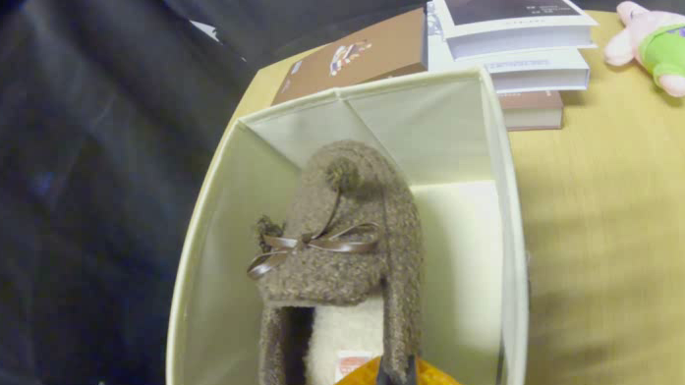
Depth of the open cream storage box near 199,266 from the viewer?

0.220 metres

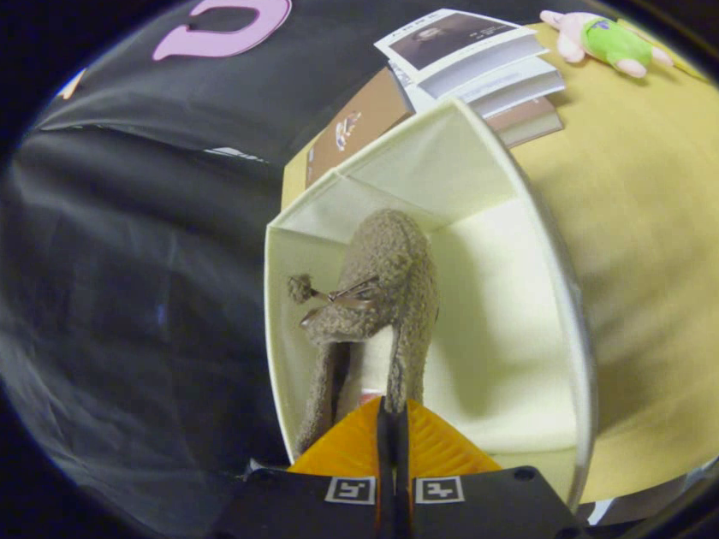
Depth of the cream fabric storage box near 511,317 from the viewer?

0.216 metres

